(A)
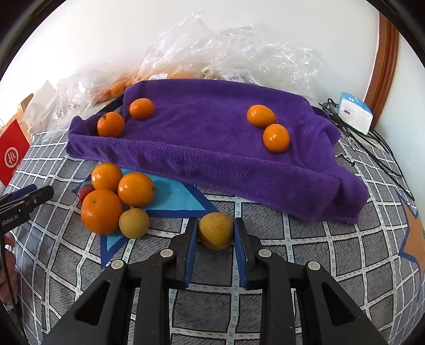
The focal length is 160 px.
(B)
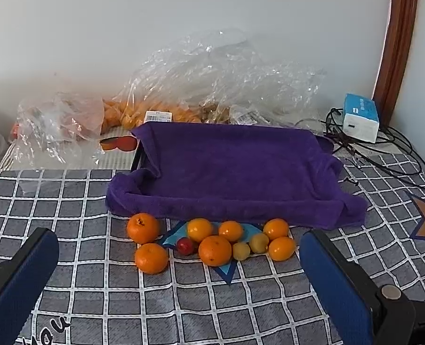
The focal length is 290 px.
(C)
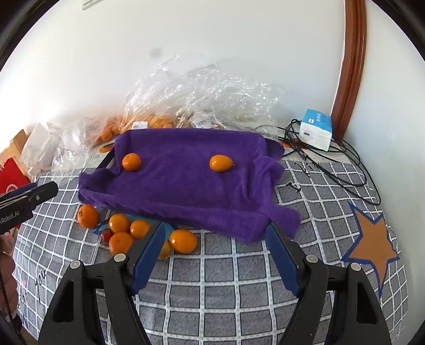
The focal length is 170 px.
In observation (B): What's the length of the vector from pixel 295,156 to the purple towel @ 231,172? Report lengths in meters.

roughly 0.137 m

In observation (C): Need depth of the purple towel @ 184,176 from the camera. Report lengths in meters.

roughly 0.304 m

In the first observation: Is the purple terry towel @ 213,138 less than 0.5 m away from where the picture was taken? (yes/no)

yes

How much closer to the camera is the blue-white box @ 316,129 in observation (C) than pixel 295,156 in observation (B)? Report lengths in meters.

0.191 m

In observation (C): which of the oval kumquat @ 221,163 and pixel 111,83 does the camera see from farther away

pixel 111,83

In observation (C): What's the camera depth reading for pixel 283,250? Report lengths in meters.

roughly 0.071 m

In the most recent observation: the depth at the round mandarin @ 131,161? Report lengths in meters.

roughly 0.303 m

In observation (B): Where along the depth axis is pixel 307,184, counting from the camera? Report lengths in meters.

roughly 0.477 m

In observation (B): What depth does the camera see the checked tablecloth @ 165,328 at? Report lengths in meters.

roughly 0.279 m

